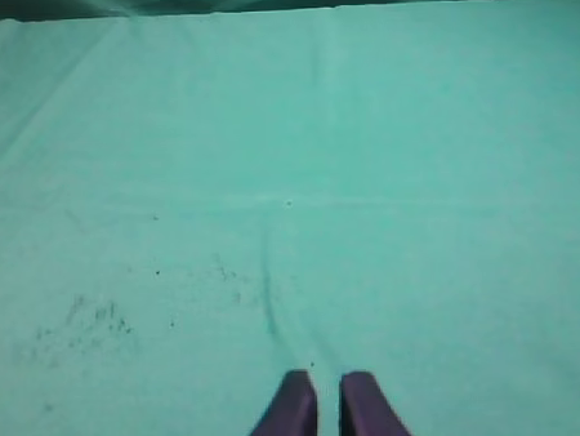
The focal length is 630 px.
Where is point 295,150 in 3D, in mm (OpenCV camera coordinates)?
(4, -48, 446)

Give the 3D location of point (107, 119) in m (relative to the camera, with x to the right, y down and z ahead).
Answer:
(-0.143, -0.078, 0.513)

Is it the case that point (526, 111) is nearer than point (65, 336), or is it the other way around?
point (65, 336)

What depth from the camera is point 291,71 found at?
0.551 m

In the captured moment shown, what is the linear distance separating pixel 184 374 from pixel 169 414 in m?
0.022

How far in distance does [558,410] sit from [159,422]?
0.170m

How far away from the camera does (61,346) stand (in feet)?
1.052

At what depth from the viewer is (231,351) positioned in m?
0.304

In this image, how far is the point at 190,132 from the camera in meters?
0.482

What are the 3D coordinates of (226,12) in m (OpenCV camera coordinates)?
(-0.067, -0.218, 0.684)

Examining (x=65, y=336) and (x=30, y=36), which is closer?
(x=65, y=336)

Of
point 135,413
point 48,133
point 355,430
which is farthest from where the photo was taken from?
point 48,133

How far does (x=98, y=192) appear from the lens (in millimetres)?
429

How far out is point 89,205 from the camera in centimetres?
41.7

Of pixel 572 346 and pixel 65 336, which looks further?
pixel 65 336

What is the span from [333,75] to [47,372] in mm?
335

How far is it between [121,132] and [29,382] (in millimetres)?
236

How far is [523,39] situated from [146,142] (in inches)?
13.38

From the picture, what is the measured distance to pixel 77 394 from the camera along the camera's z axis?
11.63 inches

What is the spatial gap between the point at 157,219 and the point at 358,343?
162mm

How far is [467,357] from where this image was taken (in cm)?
28.5

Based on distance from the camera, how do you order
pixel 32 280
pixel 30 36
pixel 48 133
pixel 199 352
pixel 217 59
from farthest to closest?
pixel 30 36
pixel 217 59
pixel 48 133
pixel 32 280
pixel 199 352

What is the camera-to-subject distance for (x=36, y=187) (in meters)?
0.441
